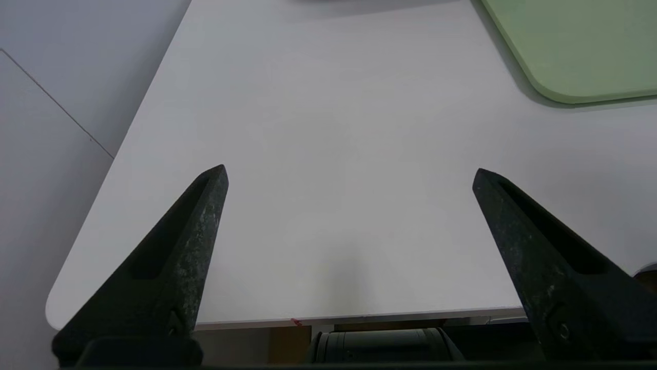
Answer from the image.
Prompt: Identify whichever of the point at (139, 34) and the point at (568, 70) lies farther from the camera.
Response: the point at (139, 34)

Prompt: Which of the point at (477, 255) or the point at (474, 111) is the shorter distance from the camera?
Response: the point at (477, 255)

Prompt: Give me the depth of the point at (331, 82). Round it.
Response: 0.37 m

